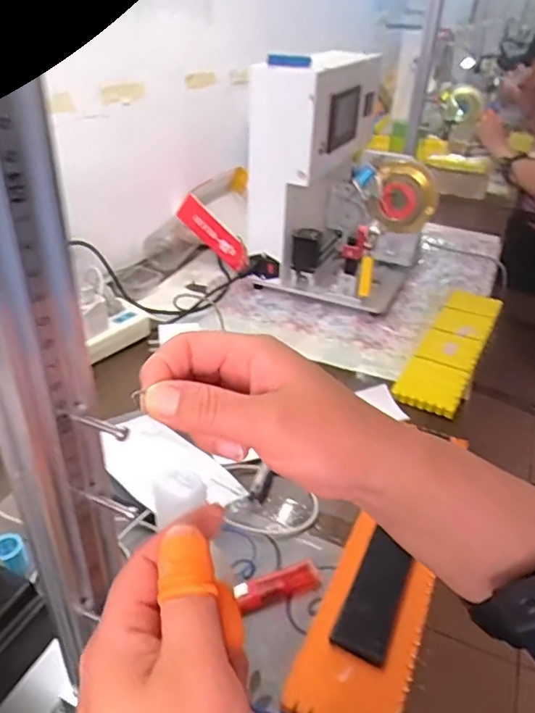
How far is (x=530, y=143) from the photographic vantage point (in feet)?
5.765

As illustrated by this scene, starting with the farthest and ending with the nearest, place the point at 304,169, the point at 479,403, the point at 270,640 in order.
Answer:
the point at 479,403
the point at 304,169
the point at 270,640

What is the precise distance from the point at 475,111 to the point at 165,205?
3.907 feet

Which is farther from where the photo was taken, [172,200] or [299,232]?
[172,200]

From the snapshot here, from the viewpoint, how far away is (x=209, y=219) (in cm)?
99.0

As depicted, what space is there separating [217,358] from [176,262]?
77.0cm

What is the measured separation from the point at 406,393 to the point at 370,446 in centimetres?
45.8

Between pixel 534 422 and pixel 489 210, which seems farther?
pixel 534 422

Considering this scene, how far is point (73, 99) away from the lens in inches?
32.92

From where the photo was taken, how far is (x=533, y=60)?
171.5 centimetres

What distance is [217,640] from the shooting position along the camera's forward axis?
0.684 ft

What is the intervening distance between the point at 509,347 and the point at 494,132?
67.9cm

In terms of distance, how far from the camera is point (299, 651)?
0.424 metres

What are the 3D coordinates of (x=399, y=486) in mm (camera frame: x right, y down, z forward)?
(65, 65, 275)

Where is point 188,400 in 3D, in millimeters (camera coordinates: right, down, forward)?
(-36, 20, 254)

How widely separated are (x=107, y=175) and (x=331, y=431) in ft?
2.700

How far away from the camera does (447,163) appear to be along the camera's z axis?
1.455 m

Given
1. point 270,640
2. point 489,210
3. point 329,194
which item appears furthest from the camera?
point 489,210

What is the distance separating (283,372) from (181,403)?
0.167 feet

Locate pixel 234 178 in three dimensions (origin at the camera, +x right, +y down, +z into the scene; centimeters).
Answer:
(-6.9, -37.3, 115.9)

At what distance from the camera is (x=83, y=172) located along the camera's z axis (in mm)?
899

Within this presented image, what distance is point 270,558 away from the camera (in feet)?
1.653

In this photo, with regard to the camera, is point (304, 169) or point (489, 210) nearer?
point (304, 169)
